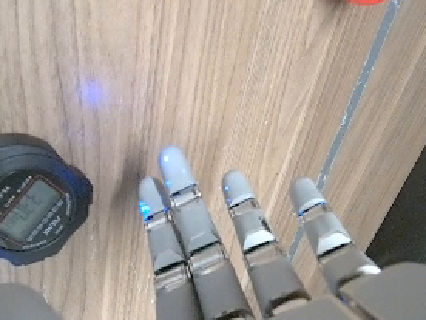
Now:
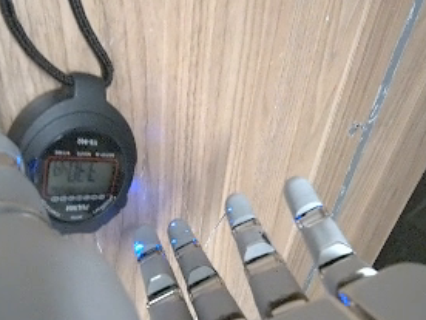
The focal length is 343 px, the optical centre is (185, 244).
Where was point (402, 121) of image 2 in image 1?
[340, 203]
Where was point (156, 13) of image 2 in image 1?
[110, 112]
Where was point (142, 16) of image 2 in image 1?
[98, 114]
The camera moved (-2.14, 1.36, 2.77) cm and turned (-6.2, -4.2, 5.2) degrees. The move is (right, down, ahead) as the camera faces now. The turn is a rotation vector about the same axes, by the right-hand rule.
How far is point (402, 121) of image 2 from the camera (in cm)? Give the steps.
Match in image 1: (340, 203)
Lens distortion: small, but non-square pixels can throw off triangulation
Estimated depth ≈ 39.1 cm
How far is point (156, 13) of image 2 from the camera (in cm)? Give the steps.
Match in image 1: (110, 112)
Lens distortion: small, but non-square pixels can throw off triangulation
Estimated depth ≈ 15.9 cm
